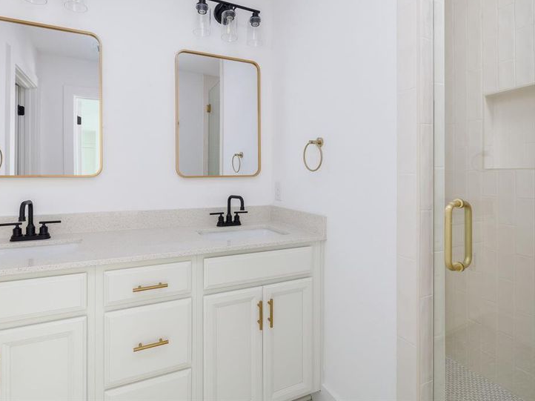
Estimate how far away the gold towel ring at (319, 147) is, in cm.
167.0
